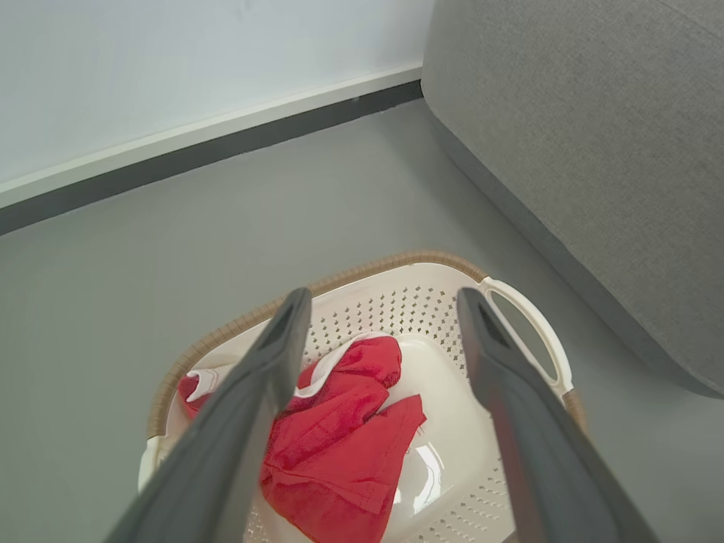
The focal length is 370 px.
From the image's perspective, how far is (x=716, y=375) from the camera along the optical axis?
12.06 inches

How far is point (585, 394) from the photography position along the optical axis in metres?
0.427

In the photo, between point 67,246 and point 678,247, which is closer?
point 678,247

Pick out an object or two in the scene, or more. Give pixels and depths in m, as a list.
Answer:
- cloth [335,431]: 0.346 m

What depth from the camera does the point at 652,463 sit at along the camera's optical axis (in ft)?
1.262

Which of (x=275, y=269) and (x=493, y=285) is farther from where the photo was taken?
(x=275, y=269)

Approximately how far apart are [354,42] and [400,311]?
419mm

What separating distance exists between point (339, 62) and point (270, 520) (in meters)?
0.605

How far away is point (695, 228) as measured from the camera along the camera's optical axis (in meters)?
0.276

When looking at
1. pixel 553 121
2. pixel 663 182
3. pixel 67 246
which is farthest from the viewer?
pixel 67 246

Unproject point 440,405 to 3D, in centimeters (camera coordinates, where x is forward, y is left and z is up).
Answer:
(41.2, -9.3, -15.6)

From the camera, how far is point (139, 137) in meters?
0.503

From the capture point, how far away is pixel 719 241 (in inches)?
10.39

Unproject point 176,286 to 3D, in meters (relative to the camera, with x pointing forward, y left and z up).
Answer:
(0.481, 0.238, -0.019)

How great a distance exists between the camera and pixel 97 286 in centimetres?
47.4

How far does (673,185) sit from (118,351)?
0.590 metres

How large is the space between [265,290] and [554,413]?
447mm

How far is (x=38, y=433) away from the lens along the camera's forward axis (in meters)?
0.384
